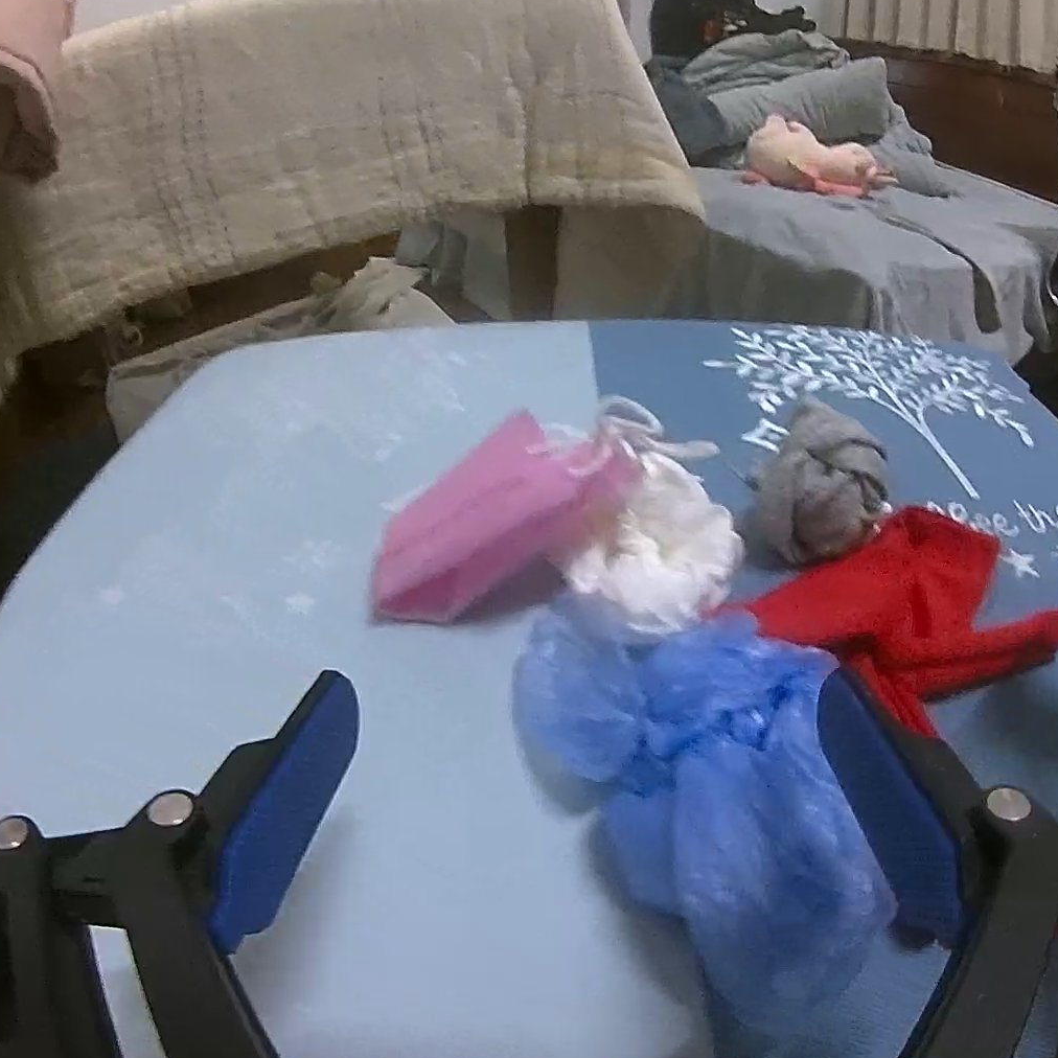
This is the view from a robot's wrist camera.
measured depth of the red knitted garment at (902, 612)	18.9 cm.
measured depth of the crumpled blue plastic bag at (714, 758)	13.0 cm.
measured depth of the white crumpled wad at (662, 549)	19.5 cm.
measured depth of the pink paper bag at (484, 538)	19.1 cm.
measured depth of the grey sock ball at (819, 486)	21.3 cm.
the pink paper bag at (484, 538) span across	4.3 cm.
